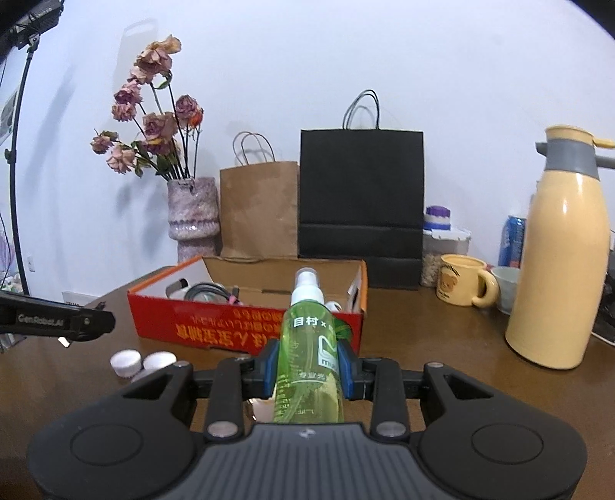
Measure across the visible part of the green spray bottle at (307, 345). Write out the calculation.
Real size: about 2.7 cm
Endpoints: (279, 345), (337, 345)
Size in pixels = 337 - 279 = 58 px
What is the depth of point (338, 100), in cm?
59.5
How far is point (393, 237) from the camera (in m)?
0.56
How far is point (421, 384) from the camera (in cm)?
8.6
